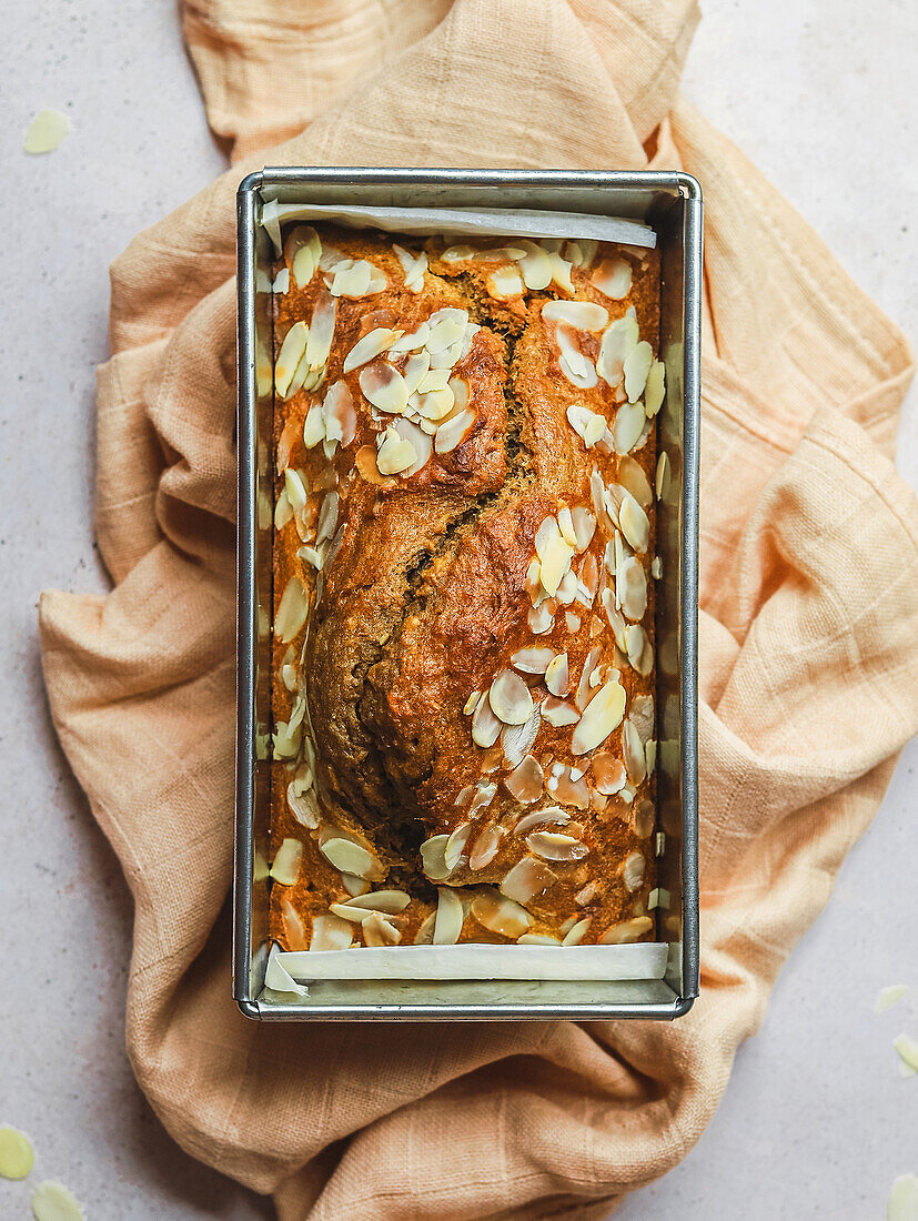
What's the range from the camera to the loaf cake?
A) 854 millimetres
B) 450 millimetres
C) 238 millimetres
B
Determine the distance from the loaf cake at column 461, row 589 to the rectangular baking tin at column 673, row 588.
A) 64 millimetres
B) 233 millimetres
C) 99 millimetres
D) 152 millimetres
A
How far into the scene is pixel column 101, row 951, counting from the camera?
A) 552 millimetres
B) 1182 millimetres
A
